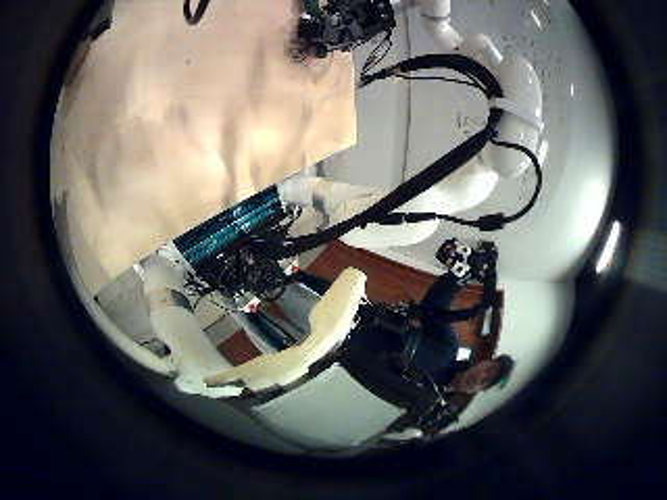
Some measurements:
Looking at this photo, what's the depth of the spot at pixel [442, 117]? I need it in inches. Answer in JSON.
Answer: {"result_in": 33.9}
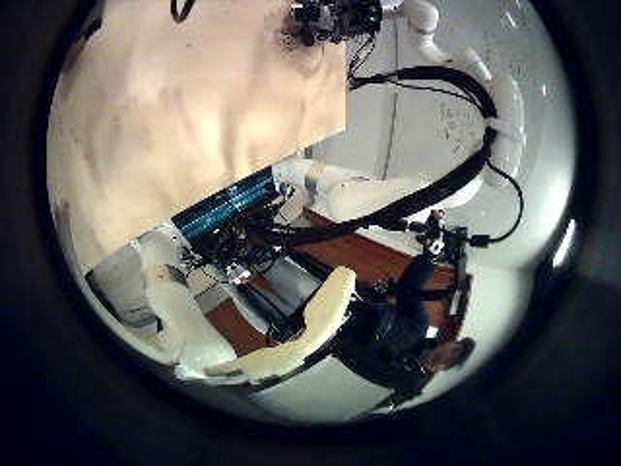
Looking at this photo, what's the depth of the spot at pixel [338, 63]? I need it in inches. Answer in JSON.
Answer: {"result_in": 21.8}
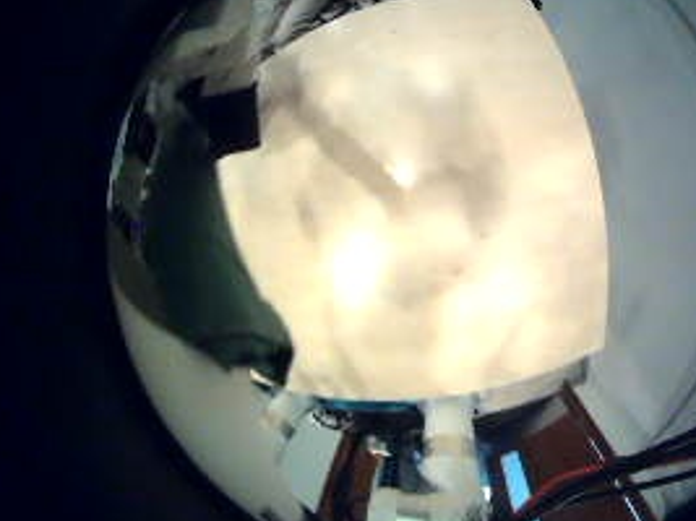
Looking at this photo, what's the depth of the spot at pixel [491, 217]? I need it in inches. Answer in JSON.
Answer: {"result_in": 8.2}
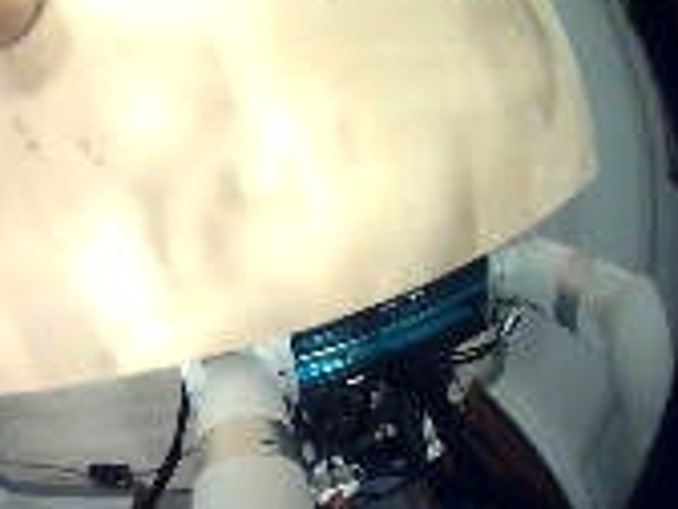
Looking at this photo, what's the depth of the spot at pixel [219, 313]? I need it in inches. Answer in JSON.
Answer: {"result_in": 11.4}
